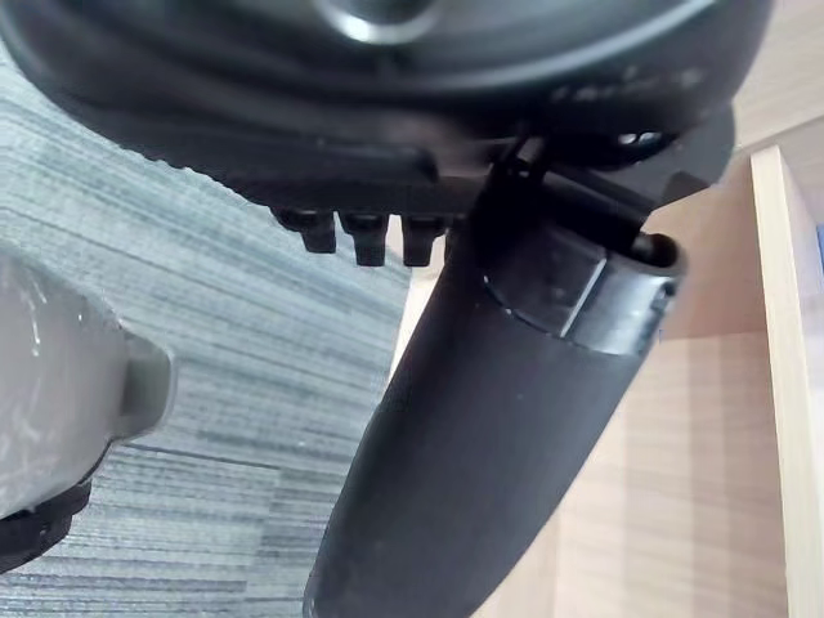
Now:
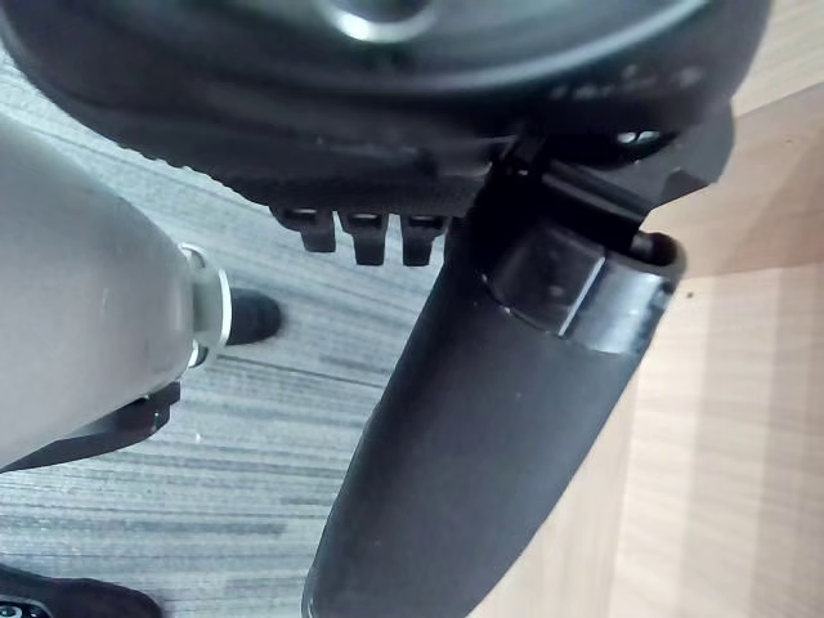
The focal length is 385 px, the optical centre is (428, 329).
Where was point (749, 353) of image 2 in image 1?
[666, 423]
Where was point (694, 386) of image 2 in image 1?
[618, 458]
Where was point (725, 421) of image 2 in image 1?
[650, 496]
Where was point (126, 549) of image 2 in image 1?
out of view
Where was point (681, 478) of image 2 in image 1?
[612, 560]
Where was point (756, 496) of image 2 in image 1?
[686, 580]
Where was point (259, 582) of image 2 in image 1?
out of view
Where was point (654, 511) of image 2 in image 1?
[587, 601]
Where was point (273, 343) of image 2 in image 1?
hidden
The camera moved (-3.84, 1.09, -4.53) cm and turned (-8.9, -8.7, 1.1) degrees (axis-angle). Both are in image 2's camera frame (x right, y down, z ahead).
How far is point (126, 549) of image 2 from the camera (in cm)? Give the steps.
In image 1: out of view, so can't triangulate
Depth by eye ≈ 42.7 cm
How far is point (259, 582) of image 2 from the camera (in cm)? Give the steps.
In image 1: out of view, so can't triangulate
Depth by eye ≈ 48.7 cm
